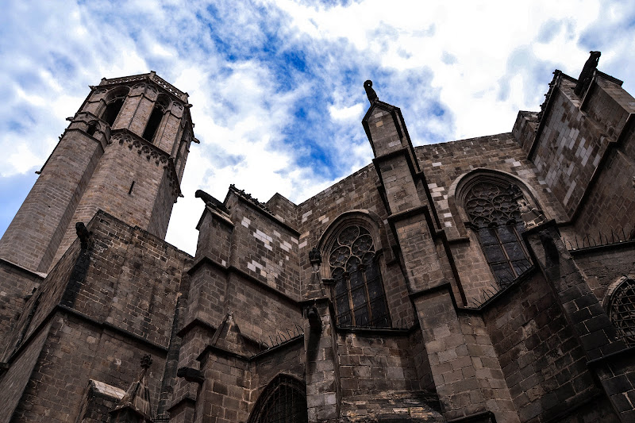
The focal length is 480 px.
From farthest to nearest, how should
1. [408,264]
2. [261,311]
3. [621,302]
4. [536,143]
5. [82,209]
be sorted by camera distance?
[82,209] → [536,143] → [261,311] → [408,264] → [621,302]

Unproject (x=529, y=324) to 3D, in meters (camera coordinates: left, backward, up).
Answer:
(-2.86, -6.46, -1.53)

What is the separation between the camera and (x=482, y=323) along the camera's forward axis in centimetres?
700

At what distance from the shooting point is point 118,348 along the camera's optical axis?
10.5 m

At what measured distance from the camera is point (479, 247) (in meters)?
10.1

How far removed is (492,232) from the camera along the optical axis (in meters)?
10.5

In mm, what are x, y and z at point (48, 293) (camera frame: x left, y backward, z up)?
(6546, -11664, -1992)

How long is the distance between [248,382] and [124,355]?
13.1 ft

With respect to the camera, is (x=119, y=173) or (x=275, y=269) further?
(x=119, y=173)

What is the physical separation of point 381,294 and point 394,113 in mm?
4048

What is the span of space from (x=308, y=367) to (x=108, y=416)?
4.87m

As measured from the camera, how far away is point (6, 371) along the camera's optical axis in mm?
10898

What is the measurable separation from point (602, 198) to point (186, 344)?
27.0 ft

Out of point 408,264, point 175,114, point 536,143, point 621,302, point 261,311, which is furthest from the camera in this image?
point 175,114

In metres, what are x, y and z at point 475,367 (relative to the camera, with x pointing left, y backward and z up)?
(-2.06, -6.27, -2.05)

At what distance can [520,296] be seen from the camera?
6.79 m

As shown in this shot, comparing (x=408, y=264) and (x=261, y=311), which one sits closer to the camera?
(x=408, y=264)

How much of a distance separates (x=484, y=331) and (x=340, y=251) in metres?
5.51

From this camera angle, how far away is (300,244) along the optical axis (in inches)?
511

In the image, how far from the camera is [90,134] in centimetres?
2056

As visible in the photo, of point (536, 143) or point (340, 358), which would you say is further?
point (536, 143)

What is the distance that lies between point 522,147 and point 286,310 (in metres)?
7.29

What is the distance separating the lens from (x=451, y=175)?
11.9 meters
